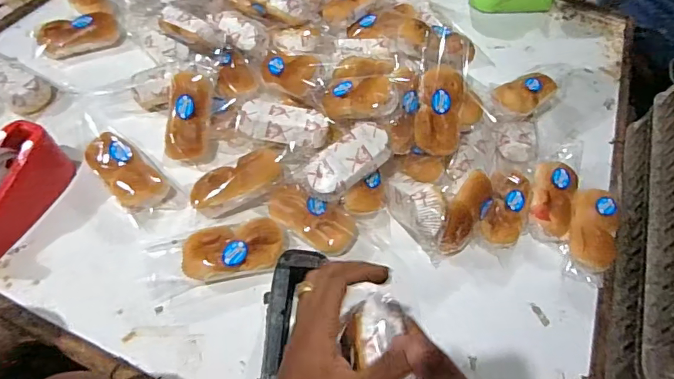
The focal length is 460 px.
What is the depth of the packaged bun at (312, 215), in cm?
70.5
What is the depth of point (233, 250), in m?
0.642
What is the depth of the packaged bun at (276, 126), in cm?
74.3
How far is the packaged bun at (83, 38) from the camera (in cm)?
90.0
